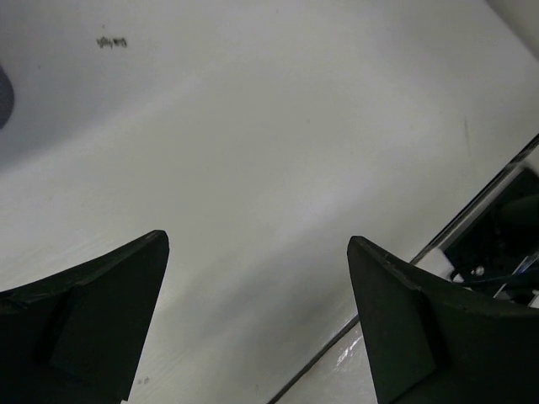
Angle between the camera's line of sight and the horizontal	67°
